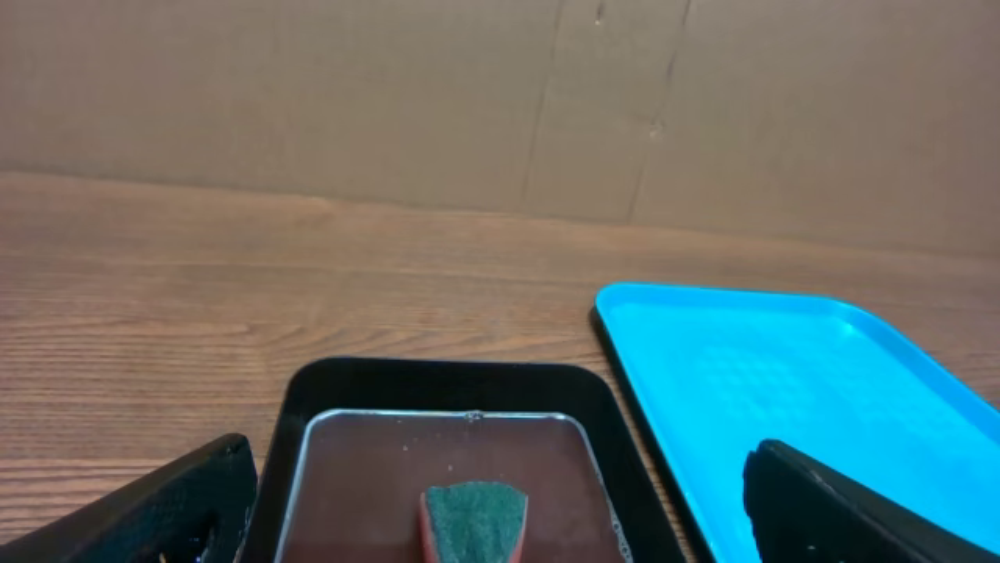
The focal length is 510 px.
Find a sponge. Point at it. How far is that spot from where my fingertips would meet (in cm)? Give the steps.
Where the fingertips would meet: pixel (496, 462), depth ≈ 9.5 cm
Sponge: pixel (474, 513), depth ≈ 23.8 cm
Forward = object depth - fingertip depth = 23.8 - 9.5 = 14.3 cm
Right of the fingertips ≈ -1.2 cm
Down from the fingertips ≈ 7.5 cm
Straight-line distance = sqrt(forward^2 + right^2 + down^2) = sqrt(14.3^2 + (-1.2)^2 + 7.5^2) = 16.2 cm
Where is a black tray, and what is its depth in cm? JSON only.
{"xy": [355, 383], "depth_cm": 30.5}
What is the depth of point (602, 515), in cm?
28.1
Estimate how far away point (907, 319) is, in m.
0.55
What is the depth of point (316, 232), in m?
0.51
